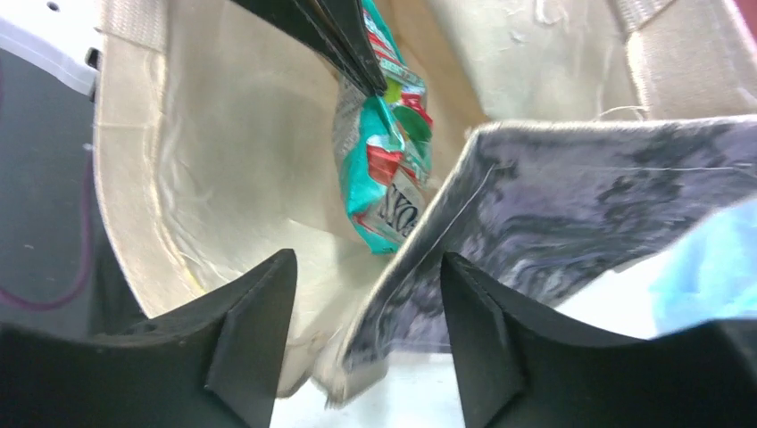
1. A speaker who always confuses left and right asks for 'the left one' of the coarse beige canvas tote located at (x=566, y=71) and the packet located at (x=382, y=124) in this picture. Which do they actually want, the coarse beige canvas tote located at (x=566, y=71) or the packet located at (x=382, y=124)?
the coarse beige canvas tote
2. Moving rightward in the image from the packet located at (x=382, y=124), is the gripper heading toward or away from the coarse beige canvas tote located at (x=566, y=71)?
toward
